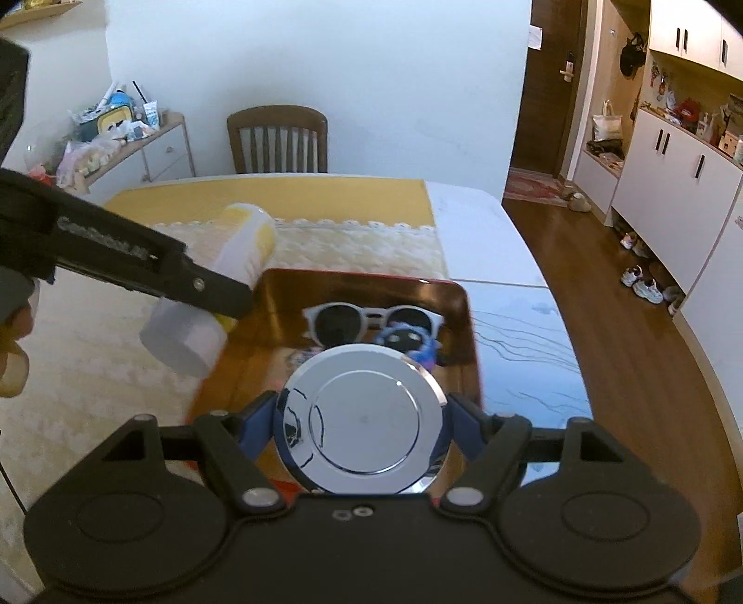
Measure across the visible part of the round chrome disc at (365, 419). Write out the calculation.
True size ≈ 6.1 cm
Edges: (273, 419), (444, 419)
Size in the image = 444 - 273 = 171 px
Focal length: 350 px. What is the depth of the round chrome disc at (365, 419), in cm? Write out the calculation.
Depth = focal length · true size / size in the image = 350 · 6.1 / 171 = 12.5 cm
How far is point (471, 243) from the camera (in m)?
0.440
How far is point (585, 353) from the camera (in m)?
1.235
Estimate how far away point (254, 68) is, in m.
0.942
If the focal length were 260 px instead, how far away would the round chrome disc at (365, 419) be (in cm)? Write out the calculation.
Depth = focal length · true size / size in the image = 260 · 6.1 / 171 = 9.3 cm
